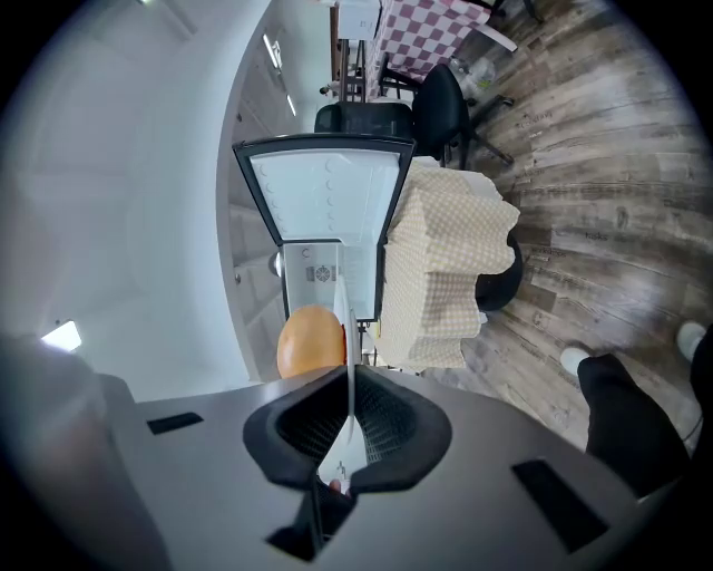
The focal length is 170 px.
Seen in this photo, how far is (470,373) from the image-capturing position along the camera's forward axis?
112.7 centimetres

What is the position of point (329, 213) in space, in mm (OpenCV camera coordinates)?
(-95, -245, 560)

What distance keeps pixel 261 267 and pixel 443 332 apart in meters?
4.143

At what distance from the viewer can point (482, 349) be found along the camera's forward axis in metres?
1.041

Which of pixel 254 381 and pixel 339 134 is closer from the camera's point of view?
pixel 339 134

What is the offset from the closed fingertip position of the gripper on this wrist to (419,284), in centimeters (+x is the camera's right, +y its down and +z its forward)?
(18.5, -4.9, 35.3)

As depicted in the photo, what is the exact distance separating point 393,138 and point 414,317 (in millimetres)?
494

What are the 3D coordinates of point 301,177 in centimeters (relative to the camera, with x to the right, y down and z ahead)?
(-15.7, -30.1, 42.1)

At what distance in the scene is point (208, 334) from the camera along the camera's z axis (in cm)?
163.7

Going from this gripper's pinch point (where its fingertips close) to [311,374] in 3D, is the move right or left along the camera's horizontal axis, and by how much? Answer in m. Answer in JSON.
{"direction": "left", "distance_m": 0.020}

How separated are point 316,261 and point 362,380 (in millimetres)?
923

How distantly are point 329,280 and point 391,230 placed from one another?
0.493m

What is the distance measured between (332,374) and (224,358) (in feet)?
8.290

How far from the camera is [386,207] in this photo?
0.536 metres

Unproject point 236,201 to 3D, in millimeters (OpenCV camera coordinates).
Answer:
(-2311, -1589, 2659)

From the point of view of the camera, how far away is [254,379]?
190.3 centimetres

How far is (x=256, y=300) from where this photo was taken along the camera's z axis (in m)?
3.563

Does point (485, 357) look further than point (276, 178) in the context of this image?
Yes

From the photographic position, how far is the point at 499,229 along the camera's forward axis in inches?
16.76

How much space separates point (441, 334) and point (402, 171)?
0.480 m

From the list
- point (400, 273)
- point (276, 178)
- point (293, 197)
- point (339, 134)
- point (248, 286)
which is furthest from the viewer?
point (248, 286)

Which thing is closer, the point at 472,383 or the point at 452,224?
the point at 452,224

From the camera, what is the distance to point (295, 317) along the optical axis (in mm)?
135

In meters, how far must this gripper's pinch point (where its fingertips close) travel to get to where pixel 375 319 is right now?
0.749

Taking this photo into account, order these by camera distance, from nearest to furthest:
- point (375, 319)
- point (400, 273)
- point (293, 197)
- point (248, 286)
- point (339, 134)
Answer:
point (339, 134) → point (293, 197) → point (400, 273) → point (375, 319) → point (248, 286)

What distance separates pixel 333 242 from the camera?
2.337 ft

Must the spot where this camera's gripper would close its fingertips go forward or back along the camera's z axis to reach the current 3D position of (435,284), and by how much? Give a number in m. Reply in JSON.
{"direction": "forward", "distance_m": 0.324}
